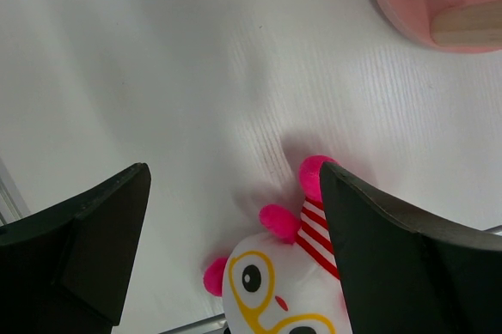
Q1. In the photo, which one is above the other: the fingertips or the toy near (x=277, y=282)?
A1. The fingertips appear above the toy near (x=277, y=282) in the photo.

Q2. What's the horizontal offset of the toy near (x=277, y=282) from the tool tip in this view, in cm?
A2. It comes to 3.5 centimetres right.

